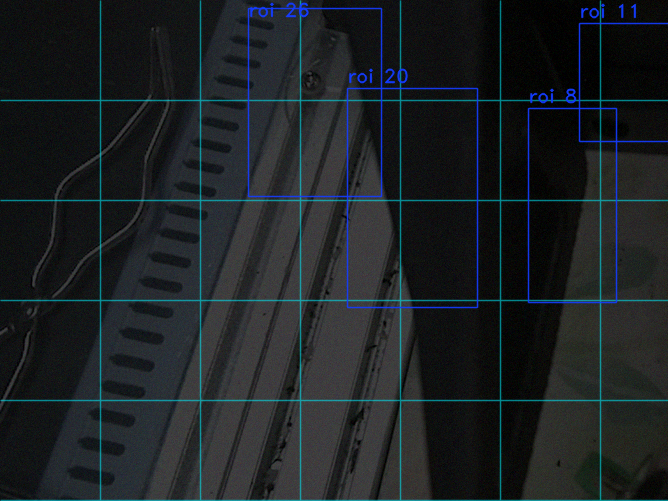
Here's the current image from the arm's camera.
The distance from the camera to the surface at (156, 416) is 30.6 centimeters.
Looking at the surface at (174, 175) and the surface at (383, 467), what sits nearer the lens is the surface at (383, 467).
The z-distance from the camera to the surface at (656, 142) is 11.2 centimeters.
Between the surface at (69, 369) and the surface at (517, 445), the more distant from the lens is the surface at (69, 369).
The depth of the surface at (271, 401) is 29.8 centimeters.
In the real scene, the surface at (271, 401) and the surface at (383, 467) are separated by 5.5 centimeters, point to point.
